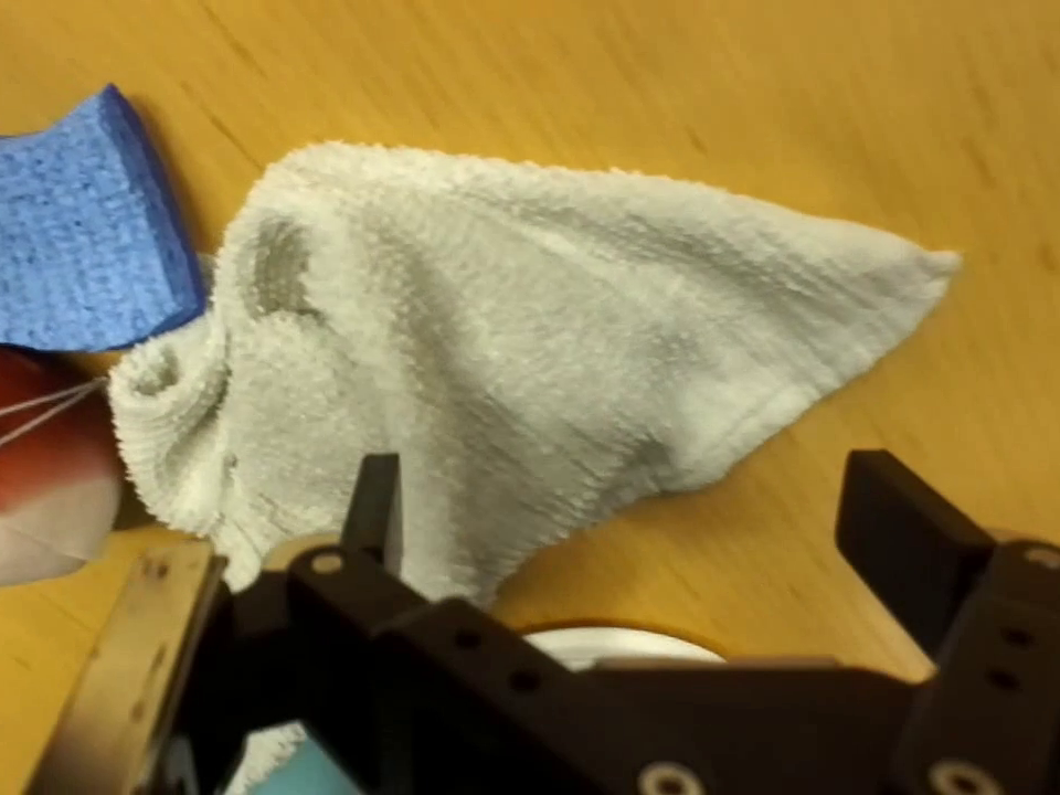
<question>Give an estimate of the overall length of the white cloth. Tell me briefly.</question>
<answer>Best guess, 20.7 centimetres.</answer>
